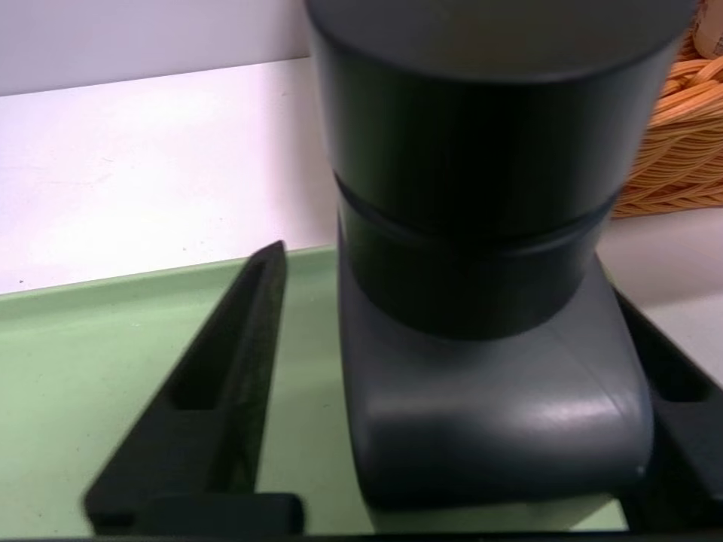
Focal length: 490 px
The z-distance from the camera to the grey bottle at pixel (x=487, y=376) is 5.6 centimeters.
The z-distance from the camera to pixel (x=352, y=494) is 14.6 centimeters.
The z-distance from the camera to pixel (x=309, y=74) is 29.4 centimeters.
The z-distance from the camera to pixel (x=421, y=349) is 5.8 centimeters.
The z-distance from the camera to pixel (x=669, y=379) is 8.5 centimeters.
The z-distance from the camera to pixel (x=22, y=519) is 14.8 centimeters.
